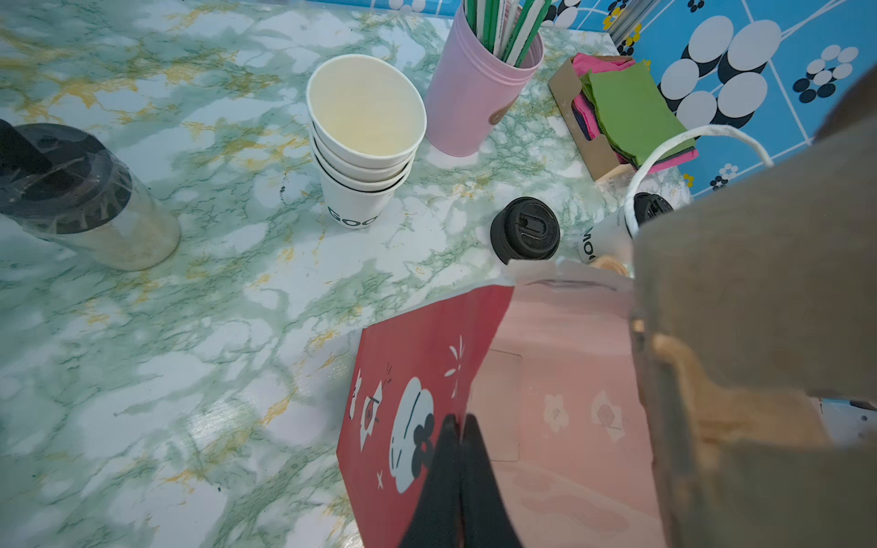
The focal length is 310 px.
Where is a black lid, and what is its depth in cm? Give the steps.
Pixel: (525, 229)
Edge pixels: (490, 233), (558, 225)
Apparent span = √((558 − 490)² + (233 − 225)²) = 68 px
Real span ≈ 9.2 cm
Depth = focal length × real span ÷ apparent span = 310 × 9.2 ÷ 68 = 41.9 cm
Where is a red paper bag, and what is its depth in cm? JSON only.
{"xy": [430, 355], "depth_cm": 12.6}
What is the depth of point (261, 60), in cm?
37.9
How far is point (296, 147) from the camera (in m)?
0.366
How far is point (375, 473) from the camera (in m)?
0.153
